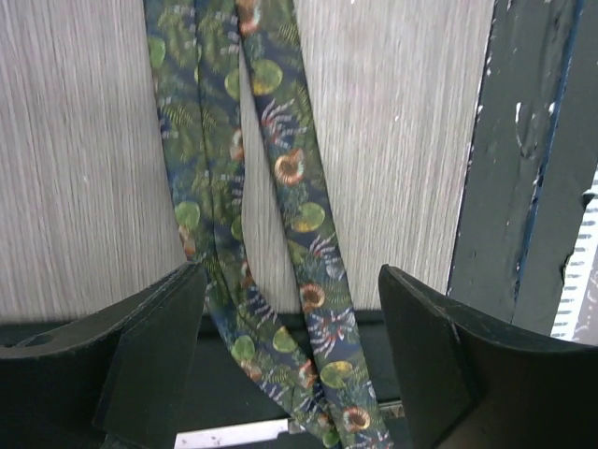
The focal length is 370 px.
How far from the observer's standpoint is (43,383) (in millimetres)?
54

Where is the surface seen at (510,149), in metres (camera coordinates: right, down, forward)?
(0.151, -0.055, 0.261)

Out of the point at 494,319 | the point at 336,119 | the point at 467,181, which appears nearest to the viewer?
the point at 494,319

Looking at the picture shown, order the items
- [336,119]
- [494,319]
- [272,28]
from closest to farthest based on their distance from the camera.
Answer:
[494,319] → [272,28] → [336,119]

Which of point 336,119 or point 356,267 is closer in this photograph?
point 336,119

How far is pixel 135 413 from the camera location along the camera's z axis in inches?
3.28

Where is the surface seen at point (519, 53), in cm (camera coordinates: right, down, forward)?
(14.7, -11.6, 24.4)

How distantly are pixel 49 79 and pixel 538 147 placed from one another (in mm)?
320

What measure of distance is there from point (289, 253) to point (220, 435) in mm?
148

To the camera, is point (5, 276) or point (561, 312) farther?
point (561, 312)

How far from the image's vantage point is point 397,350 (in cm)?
12.1

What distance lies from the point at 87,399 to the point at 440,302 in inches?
3.30

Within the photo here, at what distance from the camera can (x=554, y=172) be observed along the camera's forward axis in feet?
0.884

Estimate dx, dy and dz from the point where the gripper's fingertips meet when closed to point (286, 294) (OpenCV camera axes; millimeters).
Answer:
(-6, 29, 109)

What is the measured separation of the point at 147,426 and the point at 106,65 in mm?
193

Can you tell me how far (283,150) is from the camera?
0.742 feet

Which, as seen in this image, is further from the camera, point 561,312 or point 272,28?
point 561,312

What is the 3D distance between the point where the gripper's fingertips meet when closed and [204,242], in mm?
89

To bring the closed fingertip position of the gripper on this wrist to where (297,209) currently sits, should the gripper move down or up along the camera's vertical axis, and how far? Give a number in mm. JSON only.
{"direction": "up", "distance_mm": 29}

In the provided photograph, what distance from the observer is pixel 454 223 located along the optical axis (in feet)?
0.880

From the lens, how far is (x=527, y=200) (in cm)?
27.3

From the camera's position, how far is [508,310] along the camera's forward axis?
29.5 centimetres

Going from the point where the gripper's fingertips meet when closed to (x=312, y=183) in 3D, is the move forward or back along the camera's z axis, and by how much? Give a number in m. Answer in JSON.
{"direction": "forward", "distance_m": 0.084}

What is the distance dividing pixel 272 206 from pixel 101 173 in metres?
0.105

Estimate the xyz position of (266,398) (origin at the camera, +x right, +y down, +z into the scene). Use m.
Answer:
(-0.025, 0.127, 0.270)

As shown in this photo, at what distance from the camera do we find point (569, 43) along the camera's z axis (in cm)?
24.7

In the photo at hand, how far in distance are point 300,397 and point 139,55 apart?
0.240 meters
